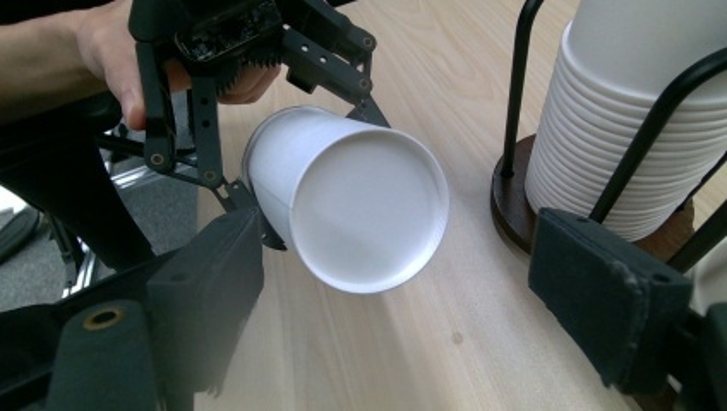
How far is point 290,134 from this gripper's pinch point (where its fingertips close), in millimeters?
58

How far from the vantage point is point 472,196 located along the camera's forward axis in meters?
0.25

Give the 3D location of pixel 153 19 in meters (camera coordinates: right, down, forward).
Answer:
(-0.088, -0.078, 0.156)

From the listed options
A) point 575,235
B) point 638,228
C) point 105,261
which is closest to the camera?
point 575,235

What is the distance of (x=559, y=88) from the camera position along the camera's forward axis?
0.16 meters

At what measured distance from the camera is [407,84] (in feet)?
1.10

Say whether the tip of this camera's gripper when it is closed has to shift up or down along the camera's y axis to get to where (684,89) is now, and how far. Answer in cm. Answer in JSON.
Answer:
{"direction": "up", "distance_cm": 4.2}

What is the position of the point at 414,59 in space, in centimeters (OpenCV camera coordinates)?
(4.9, -14.0, 35.7)

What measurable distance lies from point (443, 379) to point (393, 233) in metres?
0.11

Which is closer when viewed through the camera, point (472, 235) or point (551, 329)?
point (551, 329)

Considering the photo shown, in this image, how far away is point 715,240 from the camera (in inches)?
4.67

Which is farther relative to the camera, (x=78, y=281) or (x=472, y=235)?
(x=78, y=281)

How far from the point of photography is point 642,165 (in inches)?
5.93

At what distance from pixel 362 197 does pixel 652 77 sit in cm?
10.7

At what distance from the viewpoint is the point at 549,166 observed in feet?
0.62

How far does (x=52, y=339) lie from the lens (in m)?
0.30

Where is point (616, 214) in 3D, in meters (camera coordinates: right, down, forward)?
(0.122, 0.005, 0.178)

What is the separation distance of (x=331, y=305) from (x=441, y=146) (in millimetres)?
144

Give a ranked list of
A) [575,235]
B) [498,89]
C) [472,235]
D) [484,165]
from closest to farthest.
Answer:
[575,235], [472,235], [484,165], [498,89]

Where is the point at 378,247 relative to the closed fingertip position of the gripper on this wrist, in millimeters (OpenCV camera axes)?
(-4, 7, 10)

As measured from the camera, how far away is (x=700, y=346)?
0.192 feet

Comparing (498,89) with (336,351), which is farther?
(498,89)

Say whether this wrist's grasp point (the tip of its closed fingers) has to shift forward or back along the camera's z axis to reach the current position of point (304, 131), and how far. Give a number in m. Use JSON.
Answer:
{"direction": "forward", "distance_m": 0.021}

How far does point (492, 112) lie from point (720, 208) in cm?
19.7

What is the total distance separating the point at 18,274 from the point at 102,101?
1.18 metres

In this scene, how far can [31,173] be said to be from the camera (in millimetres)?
361

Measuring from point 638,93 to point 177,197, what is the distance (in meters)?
1.29
